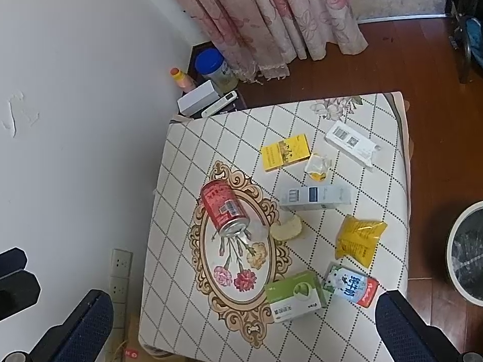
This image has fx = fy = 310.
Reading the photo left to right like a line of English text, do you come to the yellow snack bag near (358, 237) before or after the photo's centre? after
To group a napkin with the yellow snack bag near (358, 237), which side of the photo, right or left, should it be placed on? right
